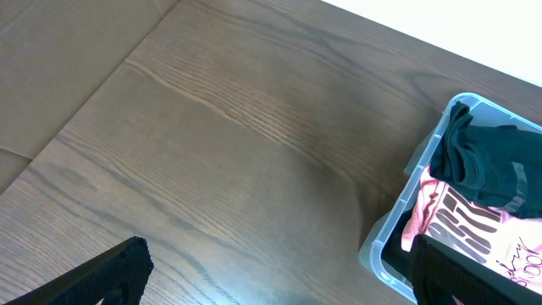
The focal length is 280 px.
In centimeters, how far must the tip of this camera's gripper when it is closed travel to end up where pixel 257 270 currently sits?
35.4

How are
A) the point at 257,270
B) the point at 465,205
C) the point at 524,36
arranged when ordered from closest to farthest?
the point at 465,205 < the point at 257,270 < the point at 524,36

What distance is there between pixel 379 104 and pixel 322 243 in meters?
0.277

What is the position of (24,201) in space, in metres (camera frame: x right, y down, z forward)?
(-0.422, 0.082, 0.462)

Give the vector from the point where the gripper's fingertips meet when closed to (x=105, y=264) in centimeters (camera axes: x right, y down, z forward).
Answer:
(-4.4, -0.4, -2.2)

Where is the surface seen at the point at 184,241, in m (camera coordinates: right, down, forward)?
(-0.141, 0.140, 0.434)

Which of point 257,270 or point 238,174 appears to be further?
point 238,174

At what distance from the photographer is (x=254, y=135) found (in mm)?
497

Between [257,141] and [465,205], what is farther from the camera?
[257,141]

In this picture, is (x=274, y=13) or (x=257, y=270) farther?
(x=274, y=13)

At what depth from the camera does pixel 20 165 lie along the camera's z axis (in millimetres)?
479

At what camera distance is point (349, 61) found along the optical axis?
551 mm

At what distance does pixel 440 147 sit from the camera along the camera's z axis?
0.343 m

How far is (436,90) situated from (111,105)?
2.049 feet

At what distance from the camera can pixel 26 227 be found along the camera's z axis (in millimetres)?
447

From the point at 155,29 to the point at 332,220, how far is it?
534 millimetres

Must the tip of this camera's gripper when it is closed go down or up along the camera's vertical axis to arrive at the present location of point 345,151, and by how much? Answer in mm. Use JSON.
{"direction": "up", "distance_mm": 37}

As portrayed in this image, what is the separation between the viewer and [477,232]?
11.96 inches

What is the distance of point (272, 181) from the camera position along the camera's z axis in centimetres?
46.6

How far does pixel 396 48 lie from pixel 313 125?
9.88 inches

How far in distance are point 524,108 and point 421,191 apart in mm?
354

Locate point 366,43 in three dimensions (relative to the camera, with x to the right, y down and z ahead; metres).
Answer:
(0.192, -0.227, 0.567)

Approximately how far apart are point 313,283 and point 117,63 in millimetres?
553

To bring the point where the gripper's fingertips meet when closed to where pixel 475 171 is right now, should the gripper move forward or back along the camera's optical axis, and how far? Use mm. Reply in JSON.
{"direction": "forward", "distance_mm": 211}

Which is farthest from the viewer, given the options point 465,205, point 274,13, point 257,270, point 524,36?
point 274,13

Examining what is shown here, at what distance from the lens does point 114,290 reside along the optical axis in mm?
78

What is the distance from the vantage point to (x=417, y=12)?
528mm
